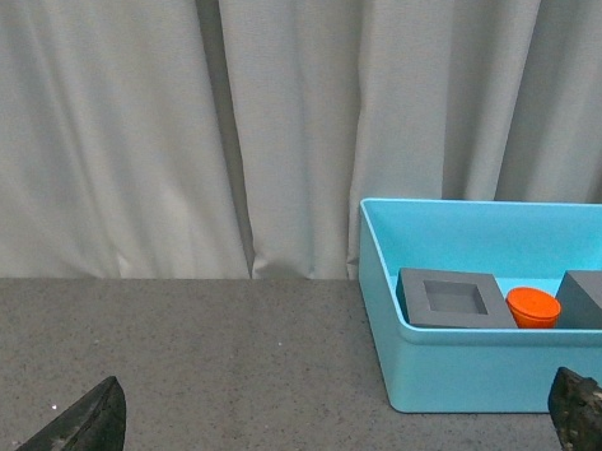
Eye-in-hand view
the square-recess cube seen at x=438, y=300 offset from gripper (L/R): 13.4 cm right
the blue box seen at x=438, y=370 lateral side relative to the gripper: Right
approach-axis distance from the fingertips to the blue box seen at x=438, y=370: 24.9 cm
